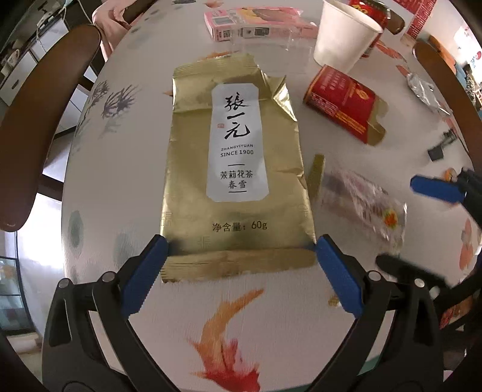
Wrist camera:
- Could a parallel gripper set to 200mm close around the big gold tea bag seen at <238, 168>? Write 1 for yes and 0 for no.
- 1
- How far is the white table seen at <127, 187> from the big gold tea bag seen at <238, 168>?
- Approx. 99mm
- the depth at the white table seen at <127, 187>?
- Approx. 138mm
